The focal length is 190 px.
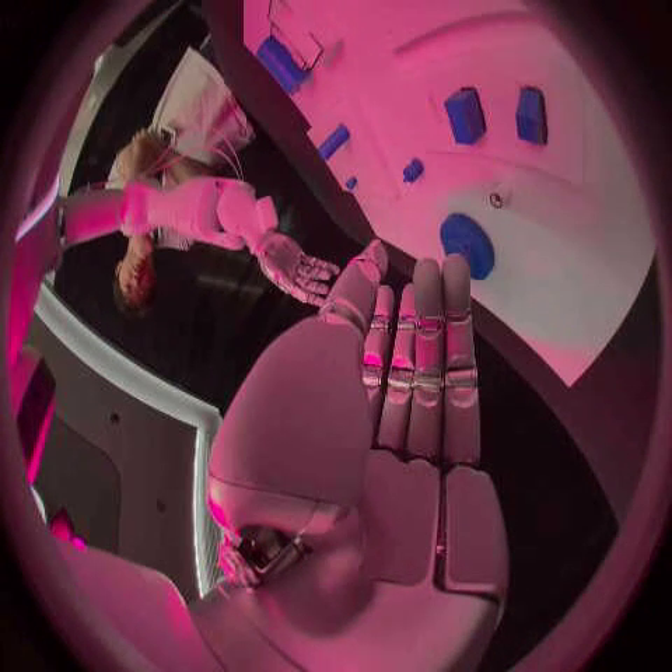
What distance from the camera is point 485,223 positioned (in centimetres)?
11.6

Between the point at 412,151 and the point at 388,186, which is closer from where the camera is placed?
the point at 412,151

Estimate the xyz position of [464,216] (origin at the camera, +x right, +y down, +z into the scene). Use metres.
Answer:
(0.110, -0.083, 0.132)

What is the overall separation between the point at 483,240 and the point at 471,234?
1.2cm

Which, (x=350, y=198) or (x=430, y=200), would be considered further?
(x=350, y=198)

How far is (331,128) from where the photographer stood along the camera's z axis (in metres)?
0.19

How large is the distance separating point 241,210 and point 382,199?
9.42 inches

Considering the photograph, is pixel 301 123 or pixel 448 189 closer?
pixel 448 189

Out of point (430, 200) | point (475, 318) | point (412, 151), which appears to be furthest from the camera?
point (475, 318)

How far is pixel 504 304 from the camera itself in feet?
0.50

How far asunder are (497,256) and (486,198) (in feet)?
0.16

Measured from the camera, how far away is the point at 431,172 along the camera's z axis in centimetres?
12.8

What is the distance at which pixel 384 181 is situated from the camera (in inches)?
7.70

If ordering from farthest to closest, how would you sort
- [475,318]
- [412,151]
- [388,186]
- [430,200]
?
[475,318] → [388,186] → [430,200] → [412,151]

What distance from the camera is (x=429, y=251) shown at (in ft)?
0.76

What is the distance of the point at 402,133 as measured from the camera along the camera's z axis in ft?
0.39

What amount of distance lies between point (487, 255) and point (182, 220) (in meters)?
0.48

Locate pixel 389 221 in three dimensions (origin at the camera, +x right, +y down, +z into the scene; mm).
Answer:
(82, -144, 274)

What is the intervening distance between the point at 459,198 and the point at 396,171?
0.07m

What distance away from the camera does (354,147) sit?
0.591 ft

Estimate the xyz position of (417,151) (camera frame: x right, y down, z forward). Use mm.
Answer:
(66, -122, 121)

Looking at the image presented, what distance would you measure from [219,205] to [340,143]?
0.24 meters

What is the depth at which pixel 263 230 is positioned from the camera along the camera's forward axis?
0.30 metres
